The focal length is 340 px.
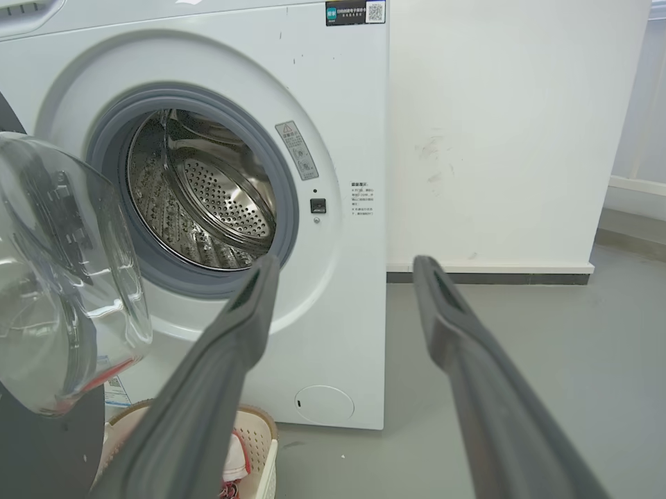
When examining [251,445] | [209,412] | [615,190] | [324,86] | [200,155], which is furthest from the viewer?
[615,190]

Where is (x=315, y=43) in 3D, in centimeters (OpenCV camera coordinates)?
(-2.1, -24.2, 39.3)

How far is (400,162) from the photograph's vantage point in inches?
40.04

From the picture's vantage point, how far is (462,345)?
80 millimetres

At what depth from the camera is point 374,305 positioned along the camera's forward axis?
534 millimetres

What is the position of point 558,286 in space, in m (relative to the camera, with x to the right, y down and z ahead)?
(0.758, 0.125, 1.122)

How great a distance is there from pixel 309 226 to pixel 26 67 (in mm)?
447

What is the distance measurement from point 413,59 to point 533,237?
656mm

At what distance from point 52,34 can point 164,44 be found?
15.5cm

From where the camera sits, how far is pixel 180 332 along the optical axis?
622 mm

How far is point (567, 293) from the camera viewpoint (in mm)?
1083

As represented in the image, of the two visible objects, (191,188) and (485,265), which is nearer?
(191,188)

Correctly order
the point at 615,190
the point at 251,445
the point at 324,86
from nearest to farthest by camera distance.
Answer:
1. the point at 324,86
2. the point at 251,445
3. the point at 615,190

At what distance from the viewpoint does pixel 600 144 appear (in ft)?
3.09

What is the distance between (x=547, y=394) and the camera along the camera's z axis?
2.364 feet

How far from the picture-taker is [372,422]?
65.8 centimetres

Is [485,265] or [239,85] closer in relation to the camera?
[239,85]

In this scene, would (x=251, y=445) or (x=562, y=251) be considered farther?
(x=562, y=251)

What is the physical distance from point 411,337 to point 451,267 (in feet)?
1.05

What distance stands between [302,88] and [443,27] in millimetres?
677

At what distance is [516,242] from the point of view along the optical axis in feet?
3.54

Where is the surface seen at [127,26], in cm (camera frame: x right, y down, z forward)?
(-25.4, -27.6, 41.1)

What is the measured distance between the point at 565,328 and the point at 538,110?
61.5cm
